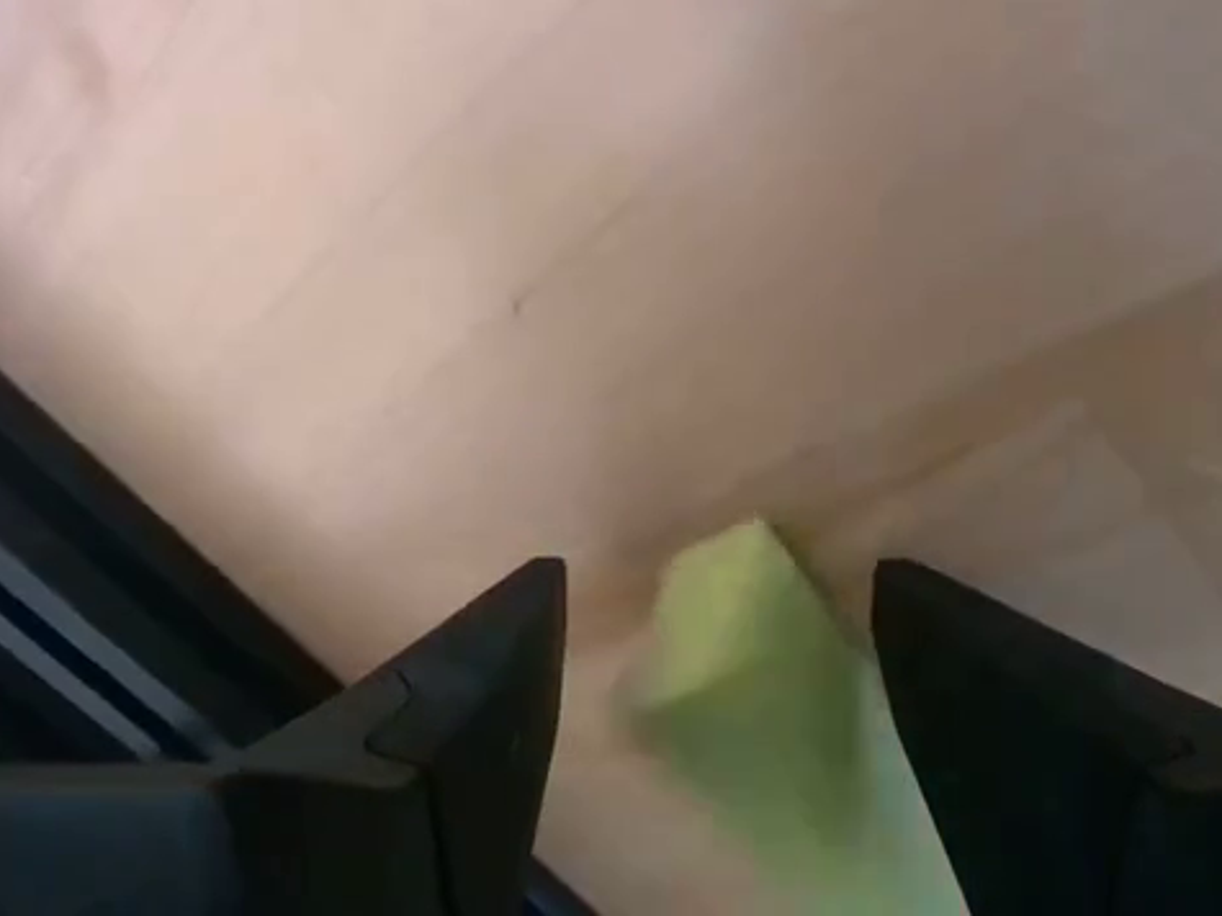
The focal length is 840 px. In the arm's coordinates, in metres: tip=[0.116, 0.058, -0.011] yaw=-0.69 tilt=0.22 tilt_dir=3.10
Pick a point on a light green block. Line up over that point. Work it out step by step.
Light green block: at (760, 698)
Where the gripper would land: (715, 599)
Error right in the image ≈ 0.007 m
Error up in the image ≈ -0.016 m
Image right, in the arm's axes = (cos(yaw), sin(yaw)) = (cos(-0.69), sin(-0.69)) = (0.771, -0.637)
Image up, in the arm's axes = (-sin(yaw), cos(yaw)) = (0.637, 0.771)
Move = error right × image right + error up × image up = 0.007 × (0.771, -0.637) + (-0.016) × (0.637, 0.771) = (-0.005, -0.017) m
New position = tip + move = (0.116, 0.058) + (-0.005, -0.017) = (0.111, 0.041) m
Distance to move = √((-0.005)² + (-0.017)²) = 0.018 m
Lined up before moving (within 0.02 m)? 0.018 < 0.02, so yes
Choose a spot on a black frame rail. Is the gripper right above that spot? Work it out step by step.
Black frame rail: at (16, 505)
Where the gripper would land: (715, 599)
Error right in the image ≈ -0.103 m
Error up in the image ≈ 0.006 m
Image right, in the arm's axes = (cos(yaw), sin(yaw)) = (cos(-0.69), sin(-0.69)) = (0.771, -0.637)
Image up, in the arm's axes = (-sin(yaw), cos(yaw)) = (0.637, 0.771)
Move = error right × image right + error up × image up = -0.103 × (0.771, -0.637) + 0.006 × (0.637, 0.771) = (-0.076, 0.070) m
New position = tip + move = (0.116, 0.058) + (-0.076, 0.070) = (0.040, 0.128) m
Distance to move = √((-0.076)² + 0.070²) = 0.103 m
Lined up (within 0.02 m)? 0.103 ≥ 0.02, so no
